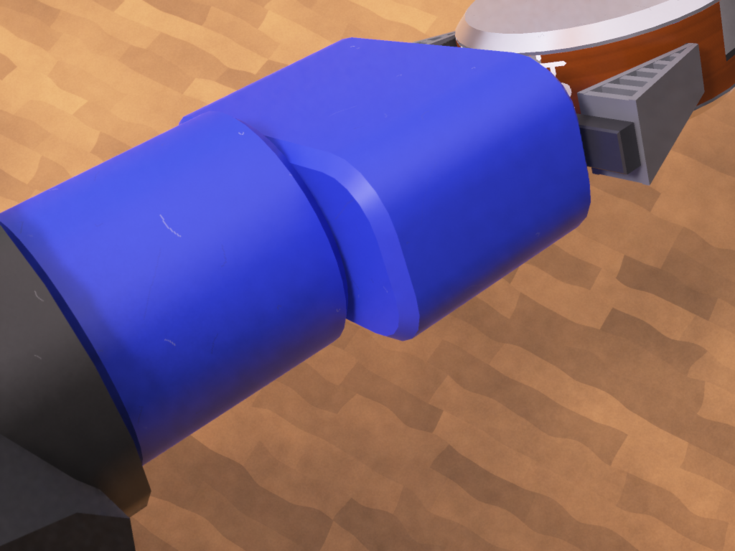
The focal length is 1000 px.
**Question:** The surface at (678, 130) — depth in centimetres?
**Answer:** 25.3

**Question:** The surface at (385, 65) — depth in centimetres?
**Answer:** 26.1

**Question:** The surface at (242, 224) — depth in centimetres?
**Answer:** 21.6

**Question:** The surface at (459, 0) — depth in centimetres?
**Answer:** 50.3

